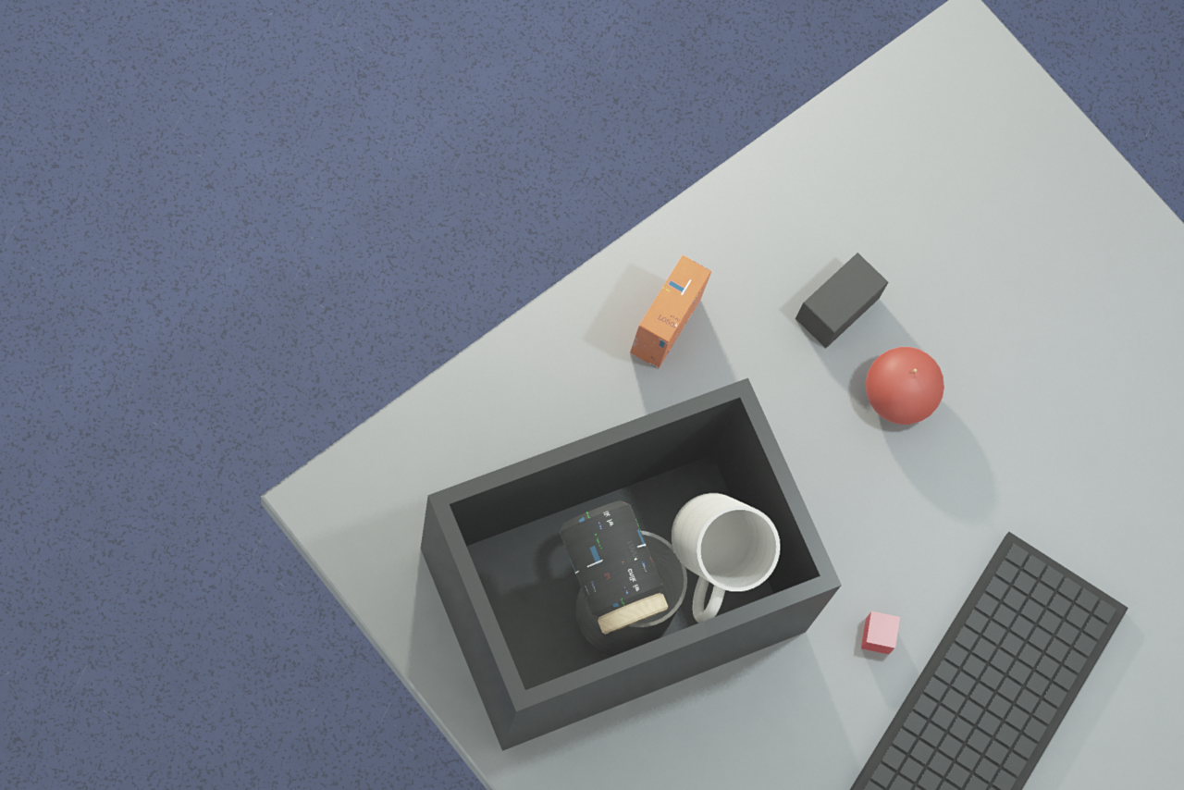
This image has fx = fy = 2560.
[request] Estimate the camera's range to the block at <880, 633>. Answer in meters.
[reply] 2.32 meters
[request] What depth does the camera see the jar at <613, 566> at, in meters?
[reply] 2.15 meters
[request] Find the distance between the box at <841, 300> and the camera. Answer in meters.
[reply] 2.41 meters
